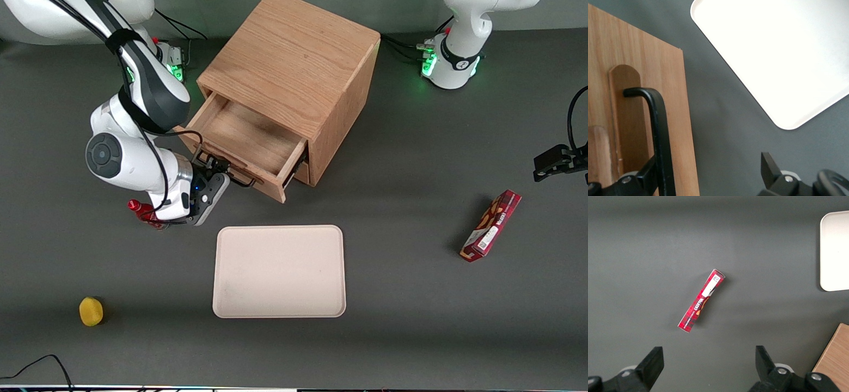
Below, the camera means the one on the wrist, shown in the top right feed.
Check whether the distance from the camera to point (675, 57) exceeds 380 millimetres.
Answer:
No
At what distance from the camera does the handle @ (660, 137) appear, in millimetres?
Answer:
121 millimetres
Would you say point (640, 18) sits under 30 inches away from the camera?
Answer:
Yes
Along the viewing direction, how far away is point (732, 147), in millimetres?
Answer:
394 millimetres
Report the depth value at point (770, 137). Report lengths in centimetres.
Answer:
36.4 centimetres
